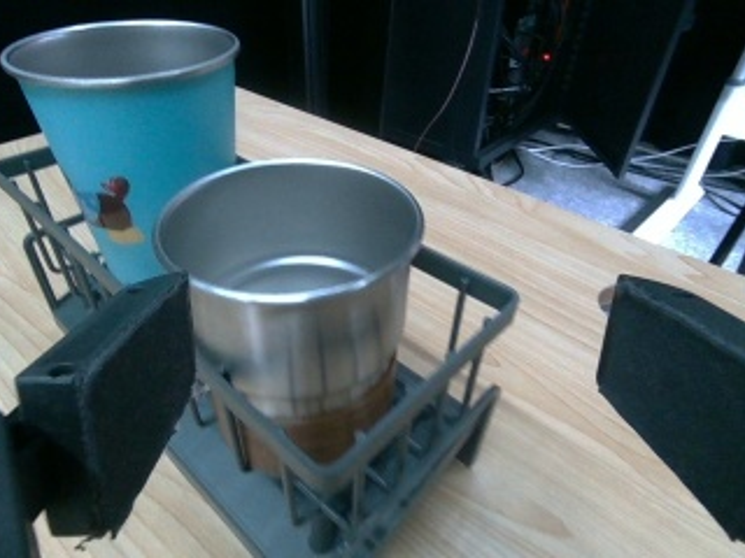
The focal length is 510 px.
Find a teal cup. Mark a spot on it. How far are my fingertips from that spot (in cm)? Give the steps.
Where the fingertips would meet: at (386, 308), depth ≈ 11.2 cm
Teal cup: at (126, 82), depth ≈ 16.1 cm
Ahead = object depth − fingertip depth = 16.1 − 11.2 = 4.9 cm
Right of the fingertips ≈ -7.9 cm
Down from the fingertips ≈ -6.9 cm
Distance = √(ahead² + right² + down²) = √(4.9² + (-7.9)² + (-6.9)²) = 11.6 cm
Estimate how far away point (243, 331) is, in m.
0.13
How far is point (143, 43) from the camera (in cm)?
22.5
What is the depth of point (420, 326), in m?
0.30
